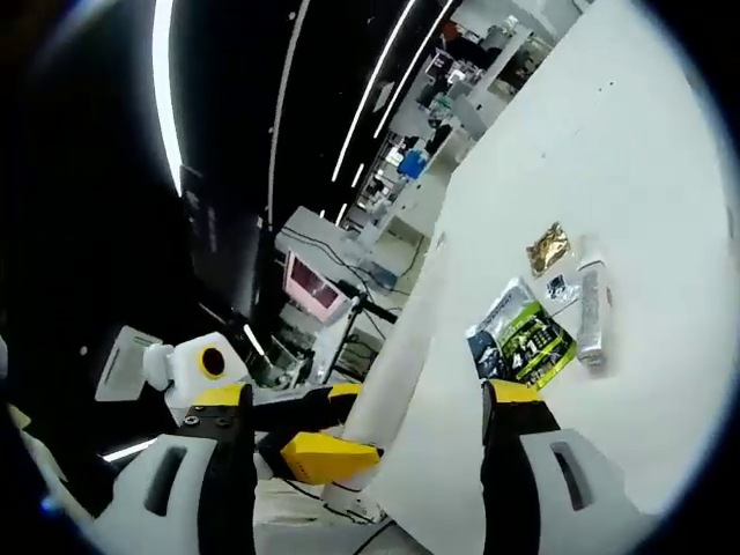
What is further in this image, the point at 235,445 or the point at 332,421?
the point at 332,421

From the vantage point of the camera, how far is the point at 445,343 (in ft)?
1.251

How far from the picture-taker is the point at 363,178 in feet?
17.610

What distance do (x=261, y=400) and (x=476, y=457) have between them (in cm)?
21.5

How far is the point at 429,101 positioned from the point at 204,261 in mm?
5423

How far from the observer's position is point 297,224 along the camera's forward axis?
4.767 m

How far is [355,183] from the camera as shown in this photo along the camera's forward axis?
212.36 inches

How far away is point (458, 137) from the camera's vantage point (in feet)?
6.966

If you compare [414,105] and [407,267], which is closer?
[407,267]

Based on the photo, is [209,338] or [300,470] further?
[209,338]

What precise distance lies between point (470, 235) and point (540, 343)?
36.6 centimetres

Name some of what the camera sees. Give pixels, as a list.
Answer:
- desk (648, 174)

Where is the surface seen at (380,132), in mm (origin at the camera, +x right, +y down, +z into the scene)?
(348, -3454, 5047)

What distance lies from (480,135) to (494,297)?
189.8cm

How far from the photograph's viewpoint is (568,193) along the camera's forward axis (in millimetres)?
236

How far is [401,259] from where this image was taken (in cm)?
388.4

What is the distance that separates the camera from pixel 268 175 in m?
3.318

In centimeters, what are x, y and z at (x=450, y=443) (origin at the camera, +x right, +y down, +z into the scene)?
(10.0, 19.6, 23.0)
